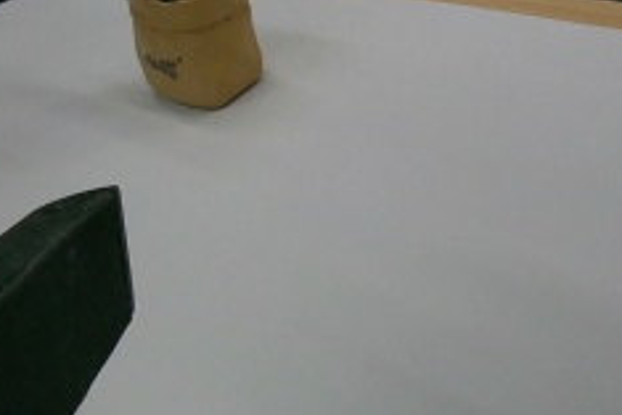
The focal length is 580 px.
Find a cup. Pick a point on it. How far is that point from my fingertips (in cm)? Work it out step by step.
Where the fingertips would meet: at (396, 202), depth ≈ 11.2 cm
Cup: at (194, 30), depth ≈ 34.9 cm
Forward = object depth - fingertip depth = 34.9 - 11.2 = 23.7 cm
Right of the fingertips ≈ -10.4 cm
Down from the fingertips ≈ -9.1 cm
Distance = sqrt(forward^2 + right^2 + down^2) = sqrt(23.7^2 + (-10.4)^2 + (-9.1)^2) = 27.4 cm
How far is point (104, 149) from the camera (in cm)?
36.0
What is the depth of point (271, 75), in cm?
41.4
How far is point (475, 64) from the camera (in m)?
0.396
